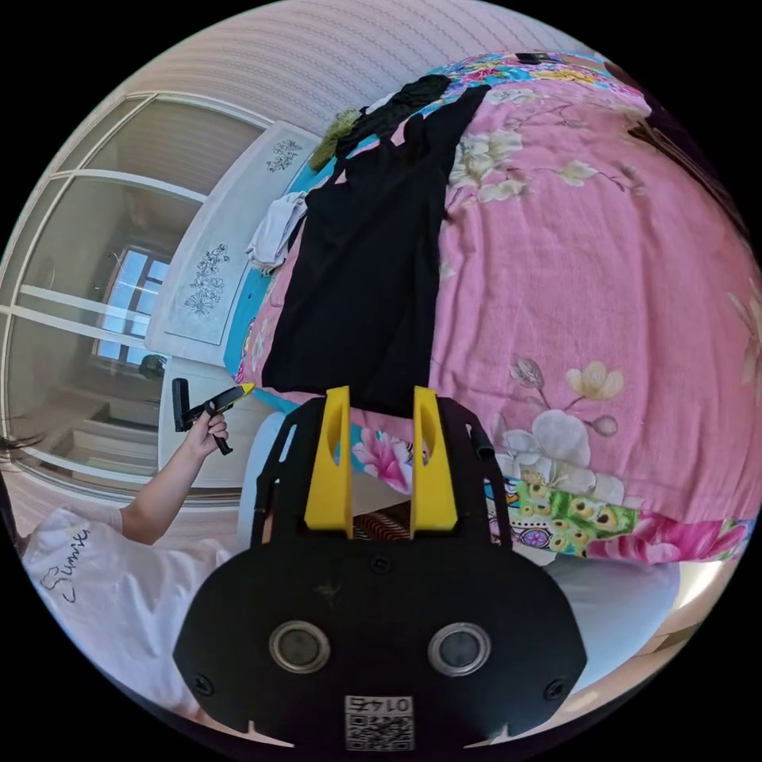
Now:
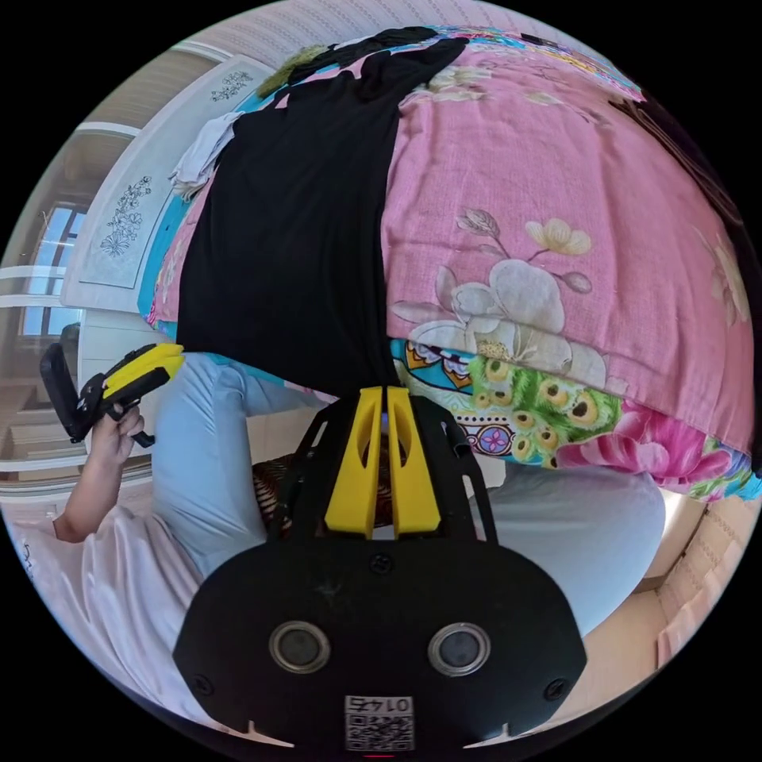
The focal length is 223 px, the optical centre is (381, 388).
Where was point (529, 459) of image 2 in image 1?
[564, 550]
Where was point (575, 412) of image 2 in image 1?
[599, 520]
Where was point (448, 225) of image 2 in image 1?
[502, 375]
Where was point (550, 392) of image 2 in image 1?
[578, 507]
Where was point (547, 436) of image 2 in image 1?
[579, 535]
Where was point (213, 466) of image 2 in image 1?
hidden
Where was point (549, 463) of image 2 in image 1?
[581, 553]
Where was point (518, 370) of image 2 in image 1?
[554, 491]
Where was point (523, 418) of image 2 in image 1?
[559, 524]
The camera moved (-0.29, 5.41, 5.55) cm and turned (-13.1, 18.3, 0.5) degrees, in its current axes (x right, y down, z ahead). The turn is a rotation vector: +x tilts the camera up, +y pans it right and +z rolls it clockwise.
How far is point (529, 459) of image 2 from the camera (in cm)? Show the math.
Same point in image 1: (564, 550)
Lens distortion: too large to triangulate
Depth: about 15.9 cm
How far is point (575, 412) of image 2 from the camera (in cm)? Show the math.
Same point in image 1: (599, 520)
Lens distortion: too large to triangulate
Depth: about 11.4 cm
